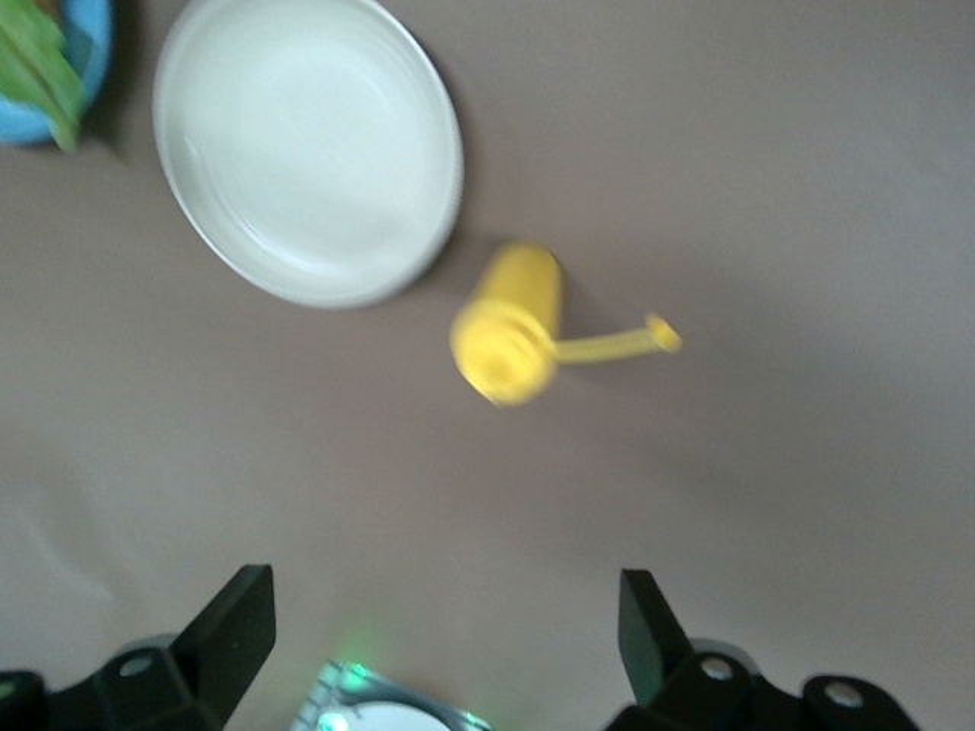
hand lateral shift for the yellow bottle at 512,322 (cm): right 2.2
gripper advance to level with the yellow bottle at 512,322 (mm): 129
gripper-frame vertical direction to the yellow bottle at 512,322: up
